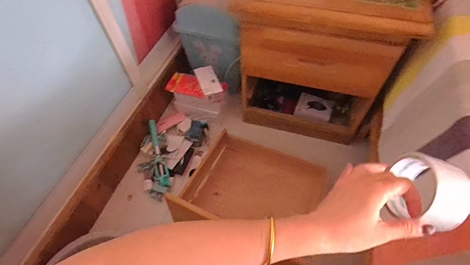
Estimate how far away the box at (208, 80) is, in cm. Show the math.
Edges: (202, 67), (213, 94)
Real size across the view ≈ 10.2 cm
Size in pixels = √((213 − 202)² + (94 − 67)²) = 29 px
Focal length ≈ 260 px
Depth = focal length × real size ÷ size in pixels = 260 × 10.2 ÷ 29 = 91.4 cm
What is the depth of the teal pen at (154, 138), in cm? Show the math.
Edges: (151, 119), (157, 154)
Real size across the view ≈ 12.7 cm
Size in pixels = √((157 − 151)² + (154 − 119)²) = 36 px
Depth = focal length × real size ÷ size in pixels = 260 × 12.7 ÷ 36 = 91.7 cm
